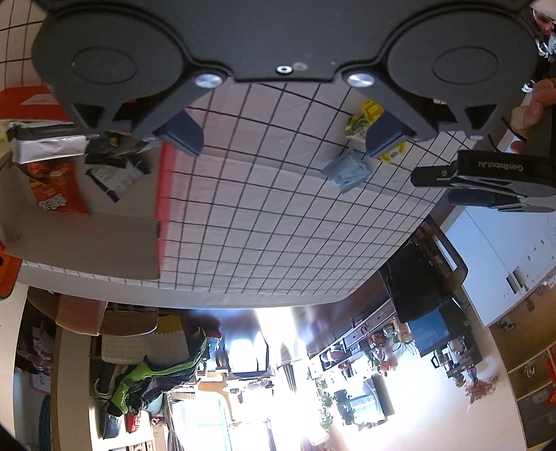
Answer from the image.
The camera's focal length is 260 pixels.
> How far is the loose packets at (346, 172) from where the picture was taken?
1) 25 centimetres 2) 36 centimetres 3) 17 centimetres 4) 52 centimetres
2) 36 centimetres
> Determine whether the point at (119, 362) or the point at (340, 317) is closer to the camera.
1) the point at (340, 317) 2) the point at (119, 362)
2) the point at (119, 362)
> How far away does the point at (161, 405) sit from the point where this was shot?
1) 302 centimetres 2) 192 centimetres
1) 302 centimetres
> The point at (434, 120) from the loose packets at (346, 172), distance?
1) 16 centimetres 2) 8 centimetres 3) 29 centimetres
3) 29 centimetres
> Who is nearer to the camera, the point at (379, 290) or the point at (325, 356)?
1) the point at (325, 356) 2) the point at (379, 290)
2) the point at (379, 290)
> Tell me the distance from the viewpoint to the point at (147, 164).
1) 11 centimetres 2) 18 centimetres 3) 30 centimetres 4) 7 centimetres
3) 30 centimetres
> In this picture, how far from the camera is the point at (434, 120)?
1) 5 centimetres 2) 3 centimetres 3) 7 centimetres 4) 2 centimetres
3) 7 centimetres
